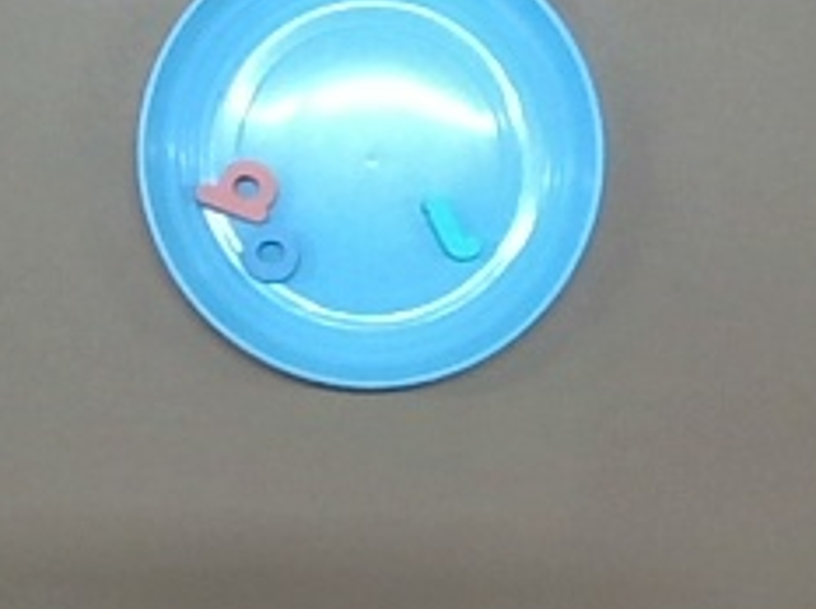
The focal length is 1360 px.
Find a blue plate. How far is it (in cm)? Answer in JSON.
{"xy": [372, 113], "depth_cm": 59.4}
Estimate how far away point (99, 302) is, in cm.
59.4
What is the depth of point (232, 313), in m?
0.581
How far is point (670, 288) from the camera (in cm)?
61.3
